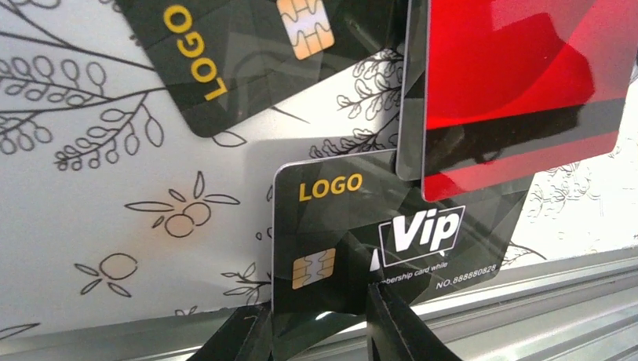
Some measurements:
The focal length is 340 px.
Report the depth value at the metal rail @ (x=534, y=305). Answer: Approximately 15.4 centimeters.
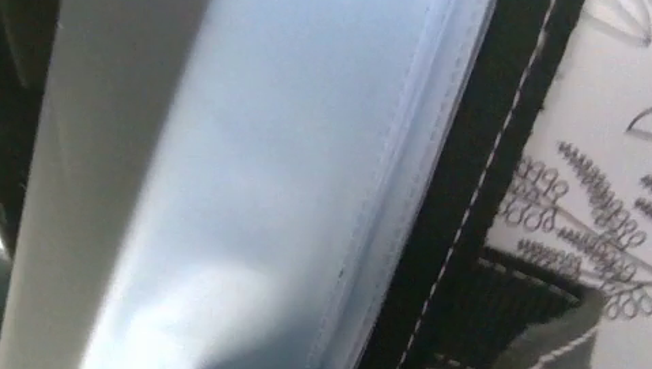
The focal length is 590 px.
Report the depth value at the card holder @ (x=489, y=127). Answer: Approximately 8.9 centimeters.
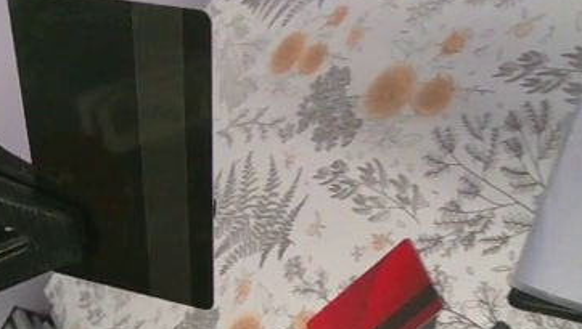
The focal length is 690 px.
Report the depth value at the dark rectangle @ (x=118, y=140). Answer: Approximately 17.5 centimeters.
